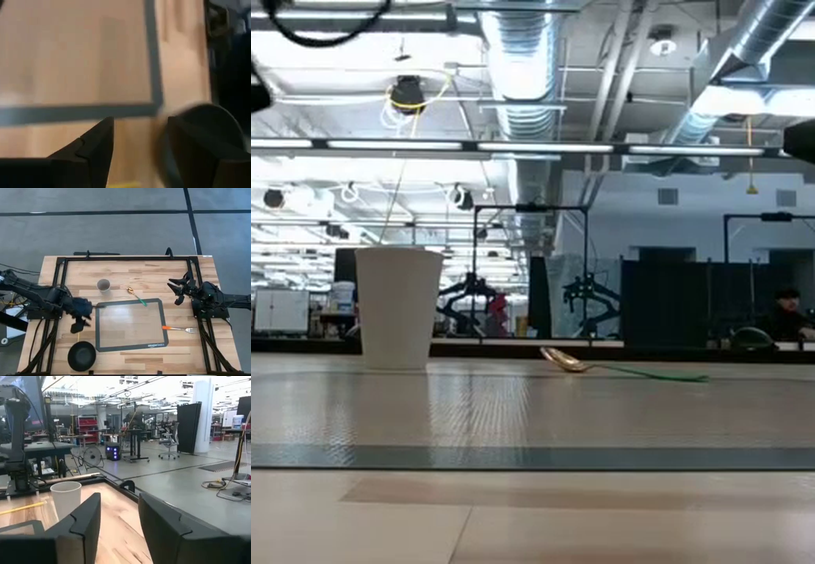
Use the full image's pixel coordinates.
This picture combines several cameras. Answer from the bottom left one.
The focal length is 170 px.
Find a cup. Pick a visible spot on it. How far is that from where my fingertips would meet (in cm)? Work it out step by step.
Where the fingertips would meet: pixel (120, 499), depth ≈ 10.9 cm
Cup: pixel (66, 499), depth ≈ 42.5 cm
Forward = object depth − fingertip depth = 42.5 − 10.9 = 31.6 cm
Right of the fingertips ≈ -10.5 cm
Down from the fingertips ≈ 5.3 cm
Total distance = √(forward² + right² + down²) = √(31.6² + (-10.5)² + 5.3²) = 33.7 cm
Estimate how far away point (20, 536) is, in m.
0.04
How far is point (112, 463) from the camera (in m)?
4.75
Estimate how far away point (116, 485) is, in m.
0.70
